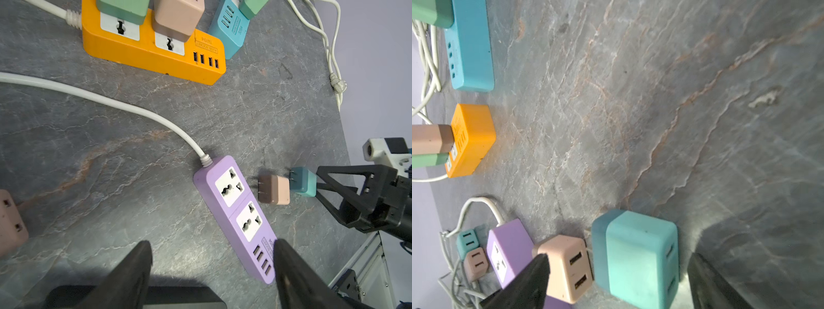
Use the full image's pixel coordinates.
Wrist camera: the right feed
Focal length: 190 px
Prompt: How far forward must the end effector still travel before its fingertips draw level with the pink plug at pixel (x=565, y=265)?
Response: 2.8 centimeters.

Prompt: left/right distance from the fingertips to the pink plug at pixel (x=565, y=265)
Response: 3.7 centimeters to the left.

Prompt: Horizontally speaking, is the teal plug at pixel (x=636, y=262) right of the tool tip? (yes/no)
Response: Yes.

